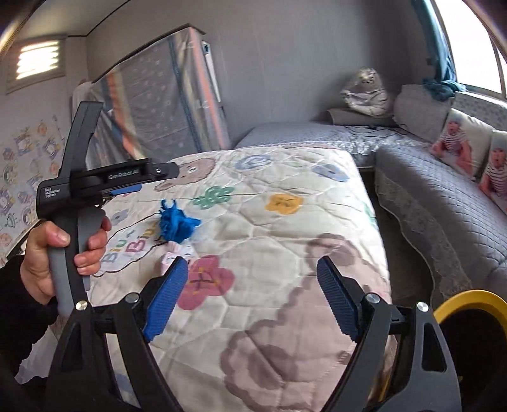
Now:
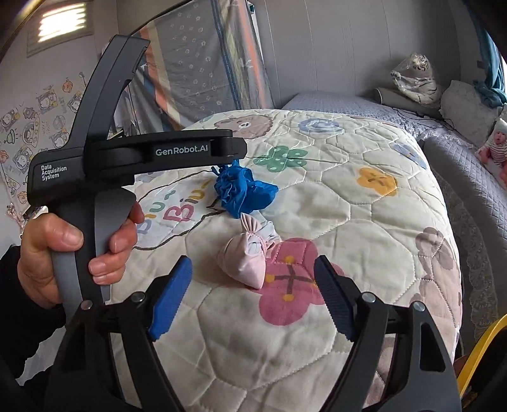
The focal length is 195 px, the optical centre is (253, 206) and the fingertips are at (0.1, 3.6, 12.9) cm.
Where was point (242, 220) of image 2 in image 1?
[169, 246]
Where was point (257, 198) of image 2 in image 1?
[184, 230]
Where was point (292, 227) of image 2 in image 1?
[207, 248]
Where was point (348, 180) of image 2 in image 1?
[257, 208]
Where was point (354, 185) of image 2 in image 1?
[262, 211]
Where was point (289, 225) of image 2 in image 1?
[205, 247]
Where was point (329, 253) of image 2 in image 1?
[227, 263]
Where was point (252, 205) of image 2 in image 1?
[182, 235]
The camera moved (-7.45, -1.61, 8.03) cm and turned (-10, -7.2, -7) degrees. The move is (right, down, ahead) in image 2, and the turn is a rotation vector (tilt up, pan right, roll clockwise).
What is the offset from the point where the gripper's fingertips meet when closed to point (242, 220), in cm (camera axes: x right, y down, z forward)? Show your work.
In image 1: (169, 246)
Lens distortion: too large to triangulate
Estimated depth: about 17.8 cm
Right of the camera = (x - centre x) * depth / focal length = (242 - 253) * 17.8 / 195 = -1.0 cm
Down from the camera = (y - centre y) * depth / focal length = (220 - 206) * 17.8 / 195 = 1.3 cm
Offset = (right, down, depth) - fingertips = (-1.0, 1.3, 17.8) - (0.1, 3.6, 12.9) = (-1.1, -2.3, 4.9) cm
Would the fingertips close on that exact spot? no
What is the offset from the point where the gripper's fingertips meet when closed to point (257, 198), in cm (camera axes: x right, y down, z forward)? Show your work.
In image 1: (184, 230)
Lens distortion: too large to triangulate
Estimated depth: about 21.6 cm
Right of the camera = (x - centre x) * depth / focal length = (257 - 253) * 21.6 / 195 = 0.4 cm
Down from the camera = (y - centre y) * depth / focal length = (198 - 206) * 21.6 / 195 = -0.9 cm
Offset = (right, down, depth) - fingertips = (0.4, -0.9, 21.6) - (0.1, 3.6, 12.9) = (0.3, -4.5, 8.7) cm
Would the fingertips close on that exact spot? no
